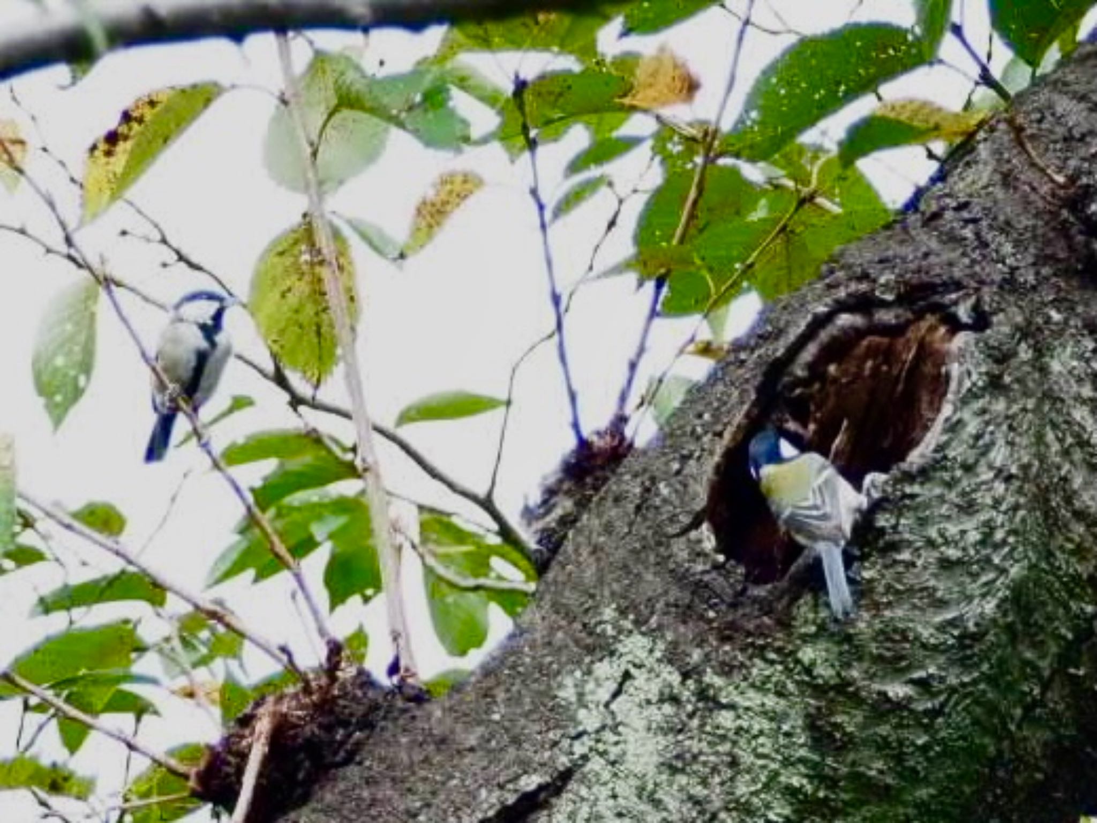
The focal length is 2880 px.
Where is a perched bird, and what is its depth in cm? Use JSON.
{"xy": [809, 505], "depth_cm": 154.9}
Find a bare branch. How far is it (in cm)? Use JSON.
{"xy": [352, 375], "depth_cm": 187.4}
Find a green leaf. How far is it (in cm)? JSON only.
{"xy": [818, 82], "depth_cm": 170.2}
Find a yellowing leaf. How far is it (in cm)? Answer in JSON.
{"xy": [301, 300], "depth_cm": 197.9}
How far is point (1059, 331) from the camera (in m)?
1.634
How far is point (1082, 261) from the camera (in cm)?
166.4
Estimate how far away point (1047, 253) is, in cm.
166.7
